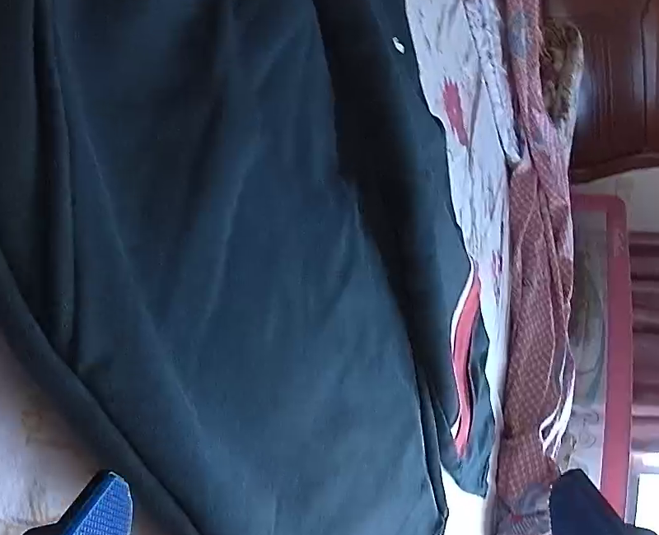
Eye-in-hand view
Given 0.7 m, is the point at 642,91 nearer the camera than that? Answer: no
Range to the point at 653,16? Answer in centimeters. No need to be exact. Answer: 140
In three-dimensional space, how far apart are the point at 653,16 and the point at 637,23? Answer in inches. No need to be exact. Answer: 3
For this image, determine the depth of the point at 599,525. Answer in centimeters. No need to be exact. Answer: 8
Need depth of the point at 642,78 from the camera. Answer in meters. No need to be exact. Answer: 1.62
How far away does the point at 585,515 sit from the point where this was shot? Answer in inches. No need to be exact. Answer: 3
